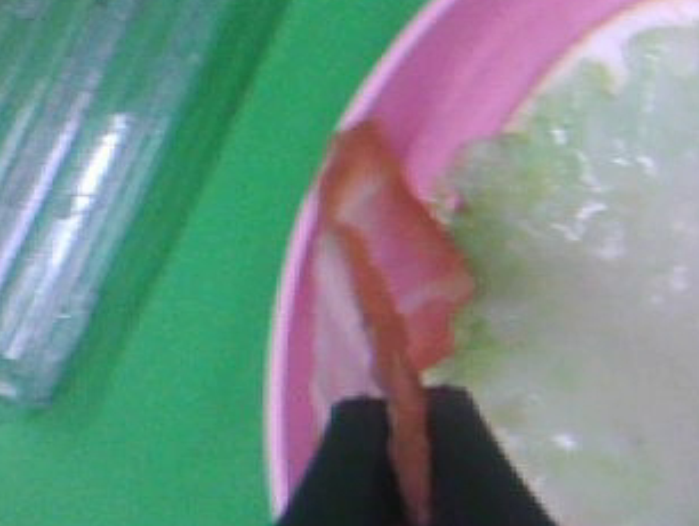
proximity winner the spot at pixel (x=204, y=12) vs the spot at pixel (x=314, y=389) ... The spot at pixel (x=314, y=389).
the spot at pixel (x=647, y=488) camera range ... 203 mm.
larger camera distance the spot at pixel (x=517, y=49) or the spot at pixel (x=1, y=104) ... The spot at pixel (x=1, y=104).
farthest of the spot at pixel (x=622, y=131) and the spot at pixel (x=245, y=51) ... The spot at pixel (x=245, y=51).
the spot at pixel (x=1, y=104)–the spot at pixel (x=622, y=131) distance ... 171 mm.
